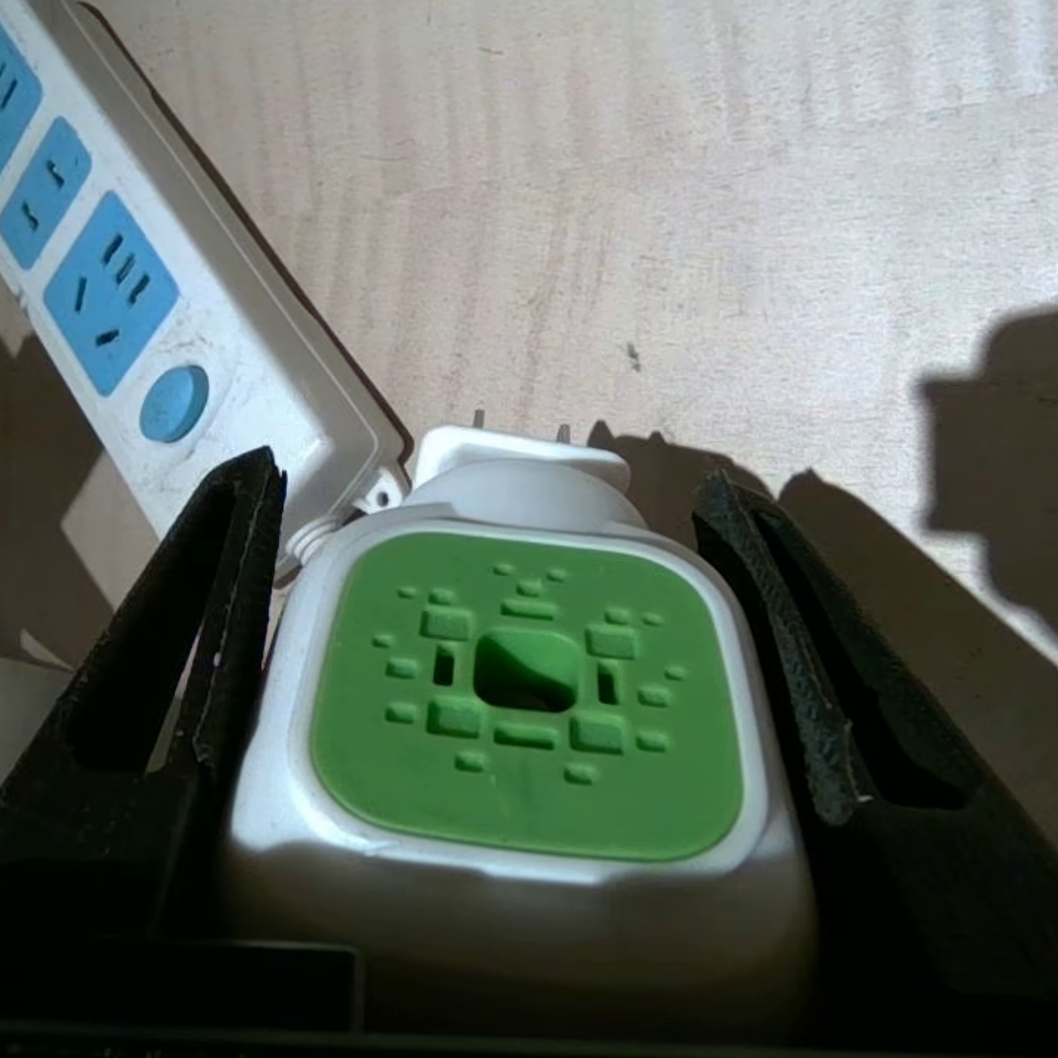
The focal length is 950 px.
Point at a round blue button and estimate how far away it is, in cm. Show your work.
Pixel: (178, 394)
Edges: (164, 441), (183, 366)
Span in pixels = √((183 - 164)² + (441 - 366)²) = 77 px
Physical span ≈ 1.9 cm
Distance = focal length · physical span / span in pixels = 950 · 1.9 / 77 = 23.4 cm
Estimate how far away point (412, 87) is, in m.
0.202
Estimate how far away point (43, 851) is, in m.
0.068
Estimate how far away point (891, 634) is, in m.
0.157
